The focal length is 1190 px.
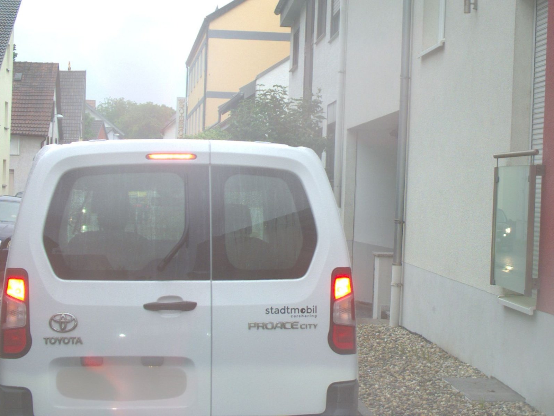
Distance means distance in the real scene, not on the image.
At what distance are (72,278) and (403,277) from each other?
872cm

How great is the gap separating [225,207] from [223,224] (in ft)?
0.34

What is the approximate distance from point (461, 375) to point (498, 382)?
21.0 inches

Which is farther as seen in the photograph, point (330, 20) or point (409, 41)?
point (330, 20)

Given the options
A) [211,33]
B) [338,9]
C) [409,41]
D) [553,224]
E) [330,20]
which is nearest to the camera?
[553,224]

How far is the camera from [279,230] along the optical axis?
5.61 meters

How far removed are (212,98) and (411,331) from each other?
46.4 meters

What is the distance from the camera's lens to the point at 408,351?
11.8 m

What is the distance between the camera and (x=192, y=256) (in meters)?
5.53

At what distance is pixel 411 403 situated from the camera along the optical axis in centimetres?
878

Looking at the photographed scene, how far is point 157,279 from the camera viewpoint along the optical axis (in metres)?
5.48

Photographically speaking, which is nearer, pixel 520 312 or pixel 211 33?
pixel 520 312

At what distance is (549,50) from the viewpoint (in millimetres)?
9212

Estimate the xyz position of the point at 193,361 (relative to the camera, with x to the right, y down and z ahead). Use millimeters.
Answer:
(-386, 698, 5458)

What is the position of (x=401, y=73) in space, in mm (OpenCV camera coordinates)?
(1600, -1707, 15178)

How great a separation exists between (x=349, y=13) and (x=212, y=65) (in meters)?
40.8

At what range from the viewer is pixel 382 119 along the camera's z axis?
16882mm

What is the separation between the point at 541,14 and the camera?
9.35 m

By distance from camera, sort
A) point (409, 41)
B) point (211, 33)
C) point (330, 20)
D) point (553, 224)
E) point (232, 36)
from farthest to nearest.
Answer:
point (211, 33) > point (232, 36) > point (330, 20) > point (409, 41) > point (553, 224)

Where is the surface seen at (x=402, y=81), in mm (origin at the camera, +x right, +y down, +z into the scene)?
(1605, -1604, 15098)

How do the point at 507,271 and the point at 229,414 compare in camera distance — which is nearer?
the point at 229,414

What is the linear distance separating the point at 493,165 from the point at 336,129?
40.9ft

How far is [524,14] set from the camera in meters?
9.38
